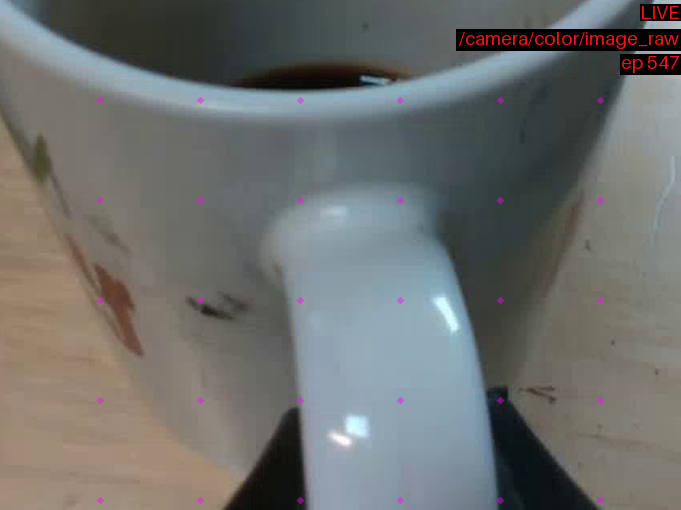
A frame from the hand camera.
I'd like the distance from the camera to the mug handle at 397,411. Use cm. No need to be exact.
8 centimeters
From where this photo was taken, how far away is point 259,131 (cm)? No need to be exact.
9 centimeters
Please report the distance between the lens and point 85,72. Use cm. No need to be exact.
9 centimeters
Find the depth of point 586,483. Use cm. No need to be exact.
27 centimeters
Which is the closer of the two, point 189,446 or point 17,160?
Point 189,446
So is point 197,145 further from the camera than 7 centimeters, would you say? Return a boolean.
True
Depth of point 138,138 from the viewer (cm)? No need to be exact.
10 centimeters
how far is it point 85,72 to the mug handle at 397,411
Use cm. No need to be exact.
4 centimeters
